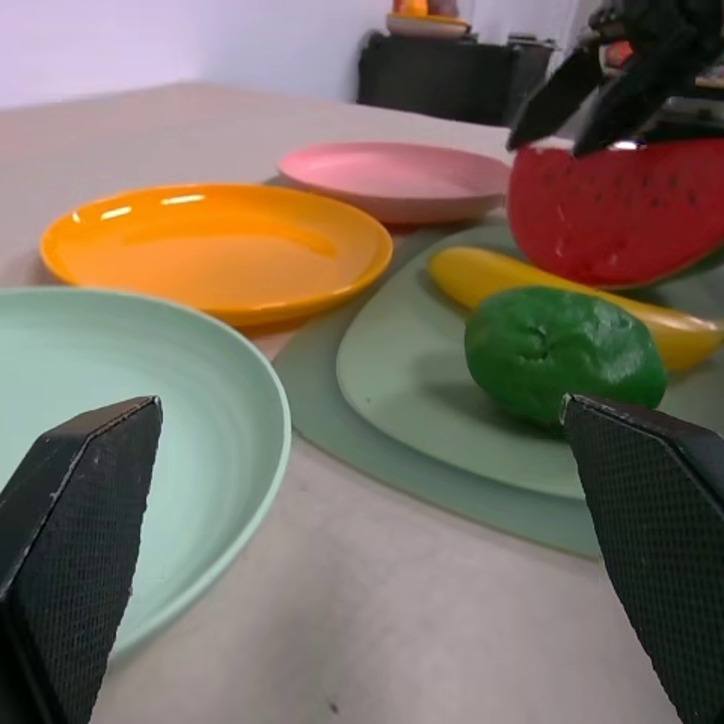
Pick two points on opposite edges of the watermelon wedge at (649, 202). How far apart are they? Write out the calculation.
Real size ≈ 7.0 cm
Endpoints: (647, 146), (653, 283)
Size in the image = sqrt((653 - 647)^2 + (283 - 146)^2) = 137 px
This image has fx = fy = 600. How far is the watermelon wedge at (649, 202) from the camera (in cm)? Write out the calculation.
Distance from the camera = focal length * real size / size in the image = 600 * 7.0 / 137 = 30.7 cm
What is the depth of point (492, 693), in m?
0.140
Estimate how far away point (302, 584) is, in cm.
16.4
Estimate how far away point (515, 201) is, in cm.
34.8
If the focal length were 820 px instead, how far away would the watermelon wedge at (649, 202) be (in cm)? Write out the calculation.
Distance from the camera = focal length * real size / size in the image = 820 * 7.0 / 137 = 41.9 cm
